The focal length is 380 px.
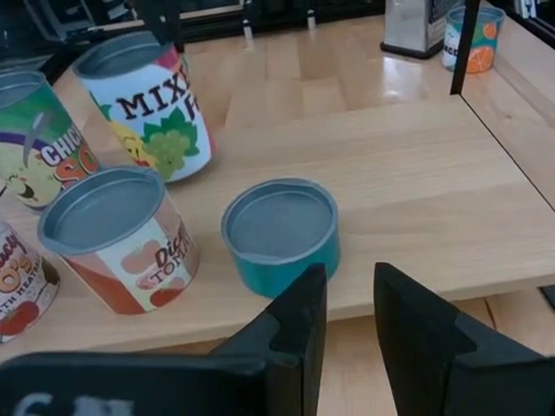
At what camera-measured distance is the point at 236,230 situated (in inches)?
8.36

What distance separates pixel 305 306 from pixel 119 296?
15.7cm

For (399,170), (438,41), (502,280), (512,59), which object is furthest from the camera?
(438,41)

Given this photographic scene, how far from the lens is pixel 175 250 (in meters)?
0.209

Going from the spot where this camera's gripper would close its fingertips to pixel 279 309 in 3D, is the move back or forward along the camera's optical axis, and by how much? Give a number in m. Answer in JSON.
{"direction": "back", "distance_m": 0.032}

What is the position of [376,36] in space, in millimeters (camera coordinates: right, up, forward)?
(152, 263, 563)

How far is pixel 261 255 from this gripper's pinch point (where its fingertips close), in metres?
0.085

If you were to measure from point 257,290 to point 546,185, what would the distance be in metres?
0.258

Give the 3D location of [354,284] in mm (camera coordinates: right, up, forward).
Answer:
(43, -43, 204)

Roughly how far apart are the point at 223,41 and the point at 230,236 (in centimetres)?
53.0

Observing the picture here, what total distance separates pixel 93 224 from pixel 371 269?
0.152m

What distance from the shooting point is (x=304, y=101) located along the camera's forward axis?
45.2 cm

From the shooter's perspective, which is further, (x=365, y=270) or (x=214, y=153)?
(x=214, y=153)

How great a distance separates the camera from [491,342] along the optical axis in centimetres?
5.9

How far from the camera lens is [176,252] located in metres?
0.210

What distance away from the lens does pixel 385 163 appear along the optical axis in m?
0.275

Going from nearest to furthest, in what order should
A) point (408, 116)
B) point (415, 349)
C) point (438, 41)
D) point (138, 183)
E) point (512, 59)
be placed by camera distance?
point (415, 349), point (138, 183), point (408, 116), point (512, 59), point (438, 41)

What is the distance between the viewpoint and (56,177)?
0.282 metres

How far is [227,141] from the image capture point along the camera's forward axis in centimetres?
33.3

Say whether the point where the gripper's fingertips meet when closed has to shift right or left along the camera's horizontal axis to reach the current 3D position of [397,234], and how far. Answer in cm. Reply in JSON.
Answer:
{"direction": "right", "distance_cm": 5.3}

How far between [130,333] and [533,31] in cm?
61.6

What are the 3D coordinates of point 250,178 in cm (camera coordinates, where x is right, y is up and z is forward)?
(-2.0, 2.2, 28.9)

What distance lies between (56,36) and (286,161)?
9.220 ft

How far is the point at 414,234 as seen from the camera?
0.726 feet

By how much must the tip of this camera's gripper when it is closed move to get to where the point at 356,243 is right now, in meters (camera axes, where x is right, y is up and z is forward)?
(0.028, -0.001, 0.117)

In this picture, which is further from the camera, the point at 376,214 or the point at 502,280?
the point at 376,214

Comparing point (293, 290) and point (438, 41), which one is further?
point (438, 41)
